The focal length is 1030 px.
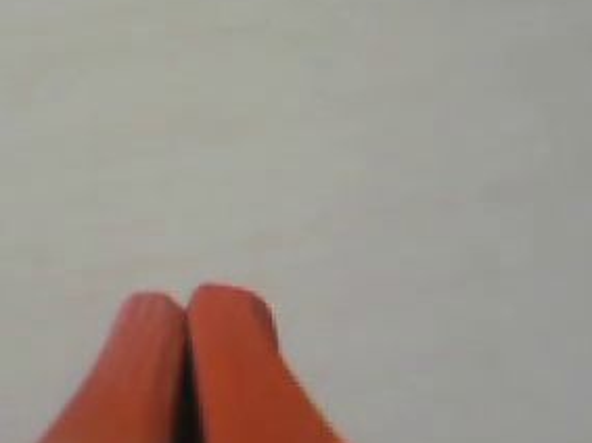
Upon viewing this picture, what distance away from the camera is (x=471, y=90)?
1.472 feet

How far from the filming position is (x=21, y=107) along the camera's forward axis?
45.5 centimetres

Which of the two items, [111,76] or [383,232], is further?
[111,76]

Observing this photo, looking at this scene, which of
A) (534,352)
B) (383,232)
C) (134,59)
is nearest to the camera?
(534,352)

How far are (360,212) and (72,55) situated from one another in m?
0.175

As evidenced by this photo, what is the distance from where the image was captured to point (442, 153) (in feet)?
1.377

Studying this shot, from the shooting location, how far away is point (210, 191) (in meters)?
0.409

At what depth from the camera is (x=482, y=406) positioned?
332 mm

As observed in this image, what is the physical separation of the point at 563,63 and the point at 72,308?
0.239m

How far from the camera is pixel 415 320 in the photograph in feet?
1.171

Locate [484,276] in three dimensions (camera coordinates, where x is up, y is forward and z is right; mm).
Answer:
(-18, 371, 64)

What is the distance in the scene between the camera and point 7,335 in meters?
0.358

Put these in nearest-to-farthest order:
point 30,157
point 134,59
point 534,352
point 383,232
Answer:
point 534,352 < point 383,232 < point 30,157 < point 134,59

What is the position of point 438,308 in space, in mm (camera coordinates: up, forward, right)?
(-29, 361, 47)

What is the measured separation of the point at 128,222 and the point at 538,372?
0.516 ft

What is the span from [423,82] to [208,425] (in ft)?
1.240

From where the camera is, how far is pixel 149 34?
1.623ft

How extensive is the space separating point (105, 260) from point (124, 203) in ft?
0.102

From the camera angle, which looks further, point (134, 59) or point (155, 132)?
point (134, 59)

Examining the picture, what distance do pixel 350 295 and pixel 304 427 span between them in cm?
27.7

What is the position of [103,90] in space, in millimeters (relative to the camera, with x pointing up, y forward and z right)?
(59, 461, -87)

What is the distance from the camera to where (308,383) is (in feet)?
1.115
